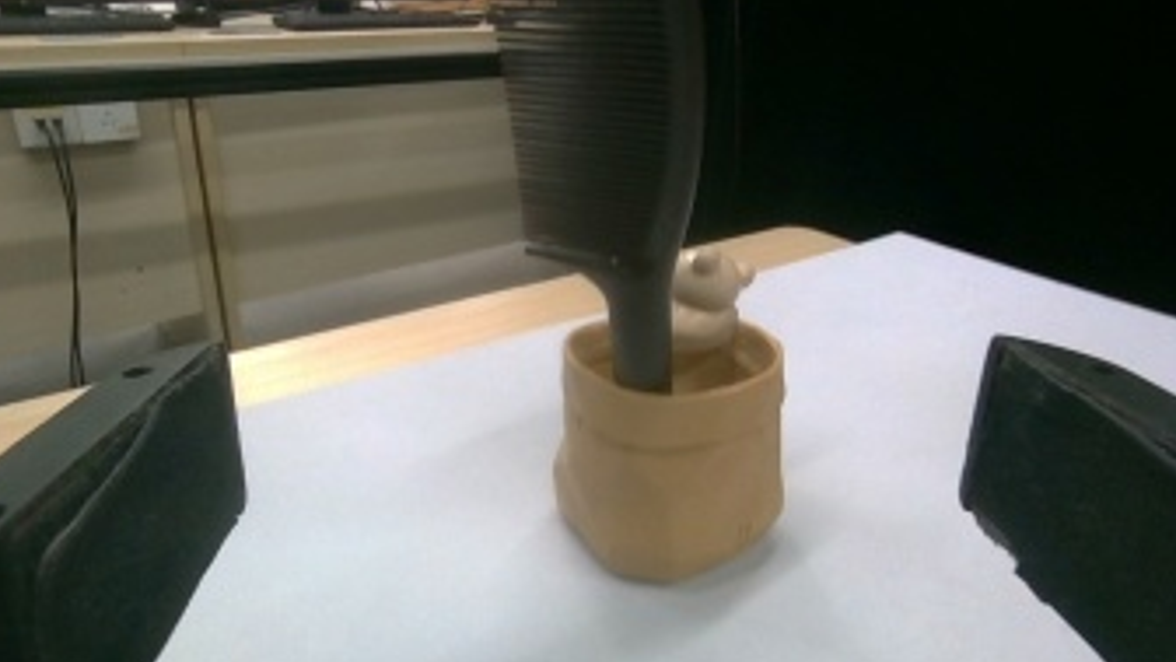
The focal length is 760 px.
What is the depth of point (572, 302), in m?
0.533
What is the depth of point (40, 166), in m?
1.181
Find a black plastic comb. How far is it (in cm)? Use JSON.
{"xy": [593, 1], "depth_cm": 17.5}
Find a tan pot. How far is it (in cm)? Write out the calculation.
Position in the image: (670, 457)
Endpoints: (561, 451), (778, 451)
Size in the image = 778 - 561 = 217 px
Physical size ~ 7.5 cm
Depth = focal length * physical size / size in the image = 760 * 7.5 / 217 = 26.3 cm
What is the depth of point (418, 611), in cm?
25.2
